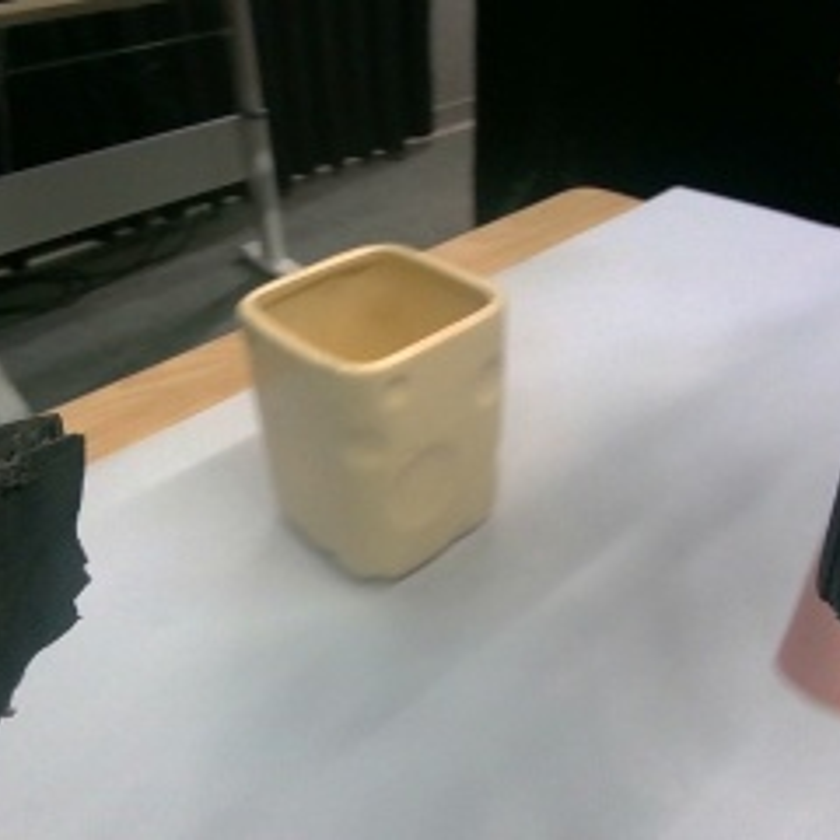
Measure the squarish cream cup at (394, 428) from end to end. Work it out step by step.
Physical span: about 13.6 cm
Edge pixels: (359, 250), (422, 566)
Span in the image = sqrt((422 - 359)^2 + (566 - 250)^2) = 322 px
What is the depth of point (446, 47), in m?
2.596
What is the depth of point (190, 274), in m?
2.003
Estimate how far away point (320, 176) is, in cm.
249.8
